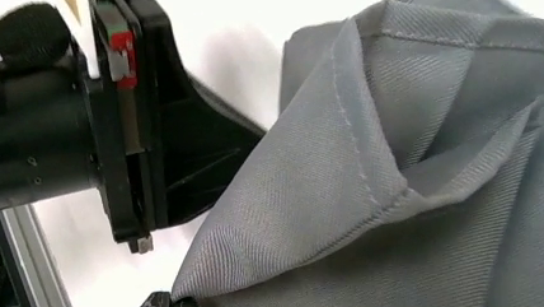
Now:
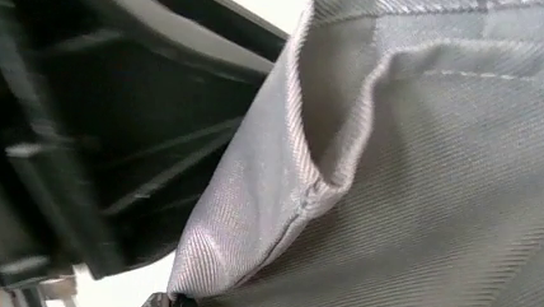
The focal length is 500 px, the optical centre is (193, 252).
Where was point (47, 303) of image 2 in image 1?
out of view
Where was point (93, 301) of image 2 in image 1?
out of view
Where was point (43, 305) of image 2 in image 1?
out of view
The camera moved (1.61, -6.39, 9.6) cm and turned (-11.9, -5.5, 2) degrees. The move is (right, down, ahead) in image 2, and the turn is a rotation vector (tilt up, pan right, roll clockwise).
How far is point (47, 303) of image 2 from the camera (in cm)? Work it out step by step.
Match in image 1: out of view, so can't triangulate
Depth ≈ 35.3 cm
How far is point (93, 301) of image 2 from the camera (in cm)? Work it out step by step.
Match in image 1: out of view, so can't triangulate
Depth ≈ 30.8 cm
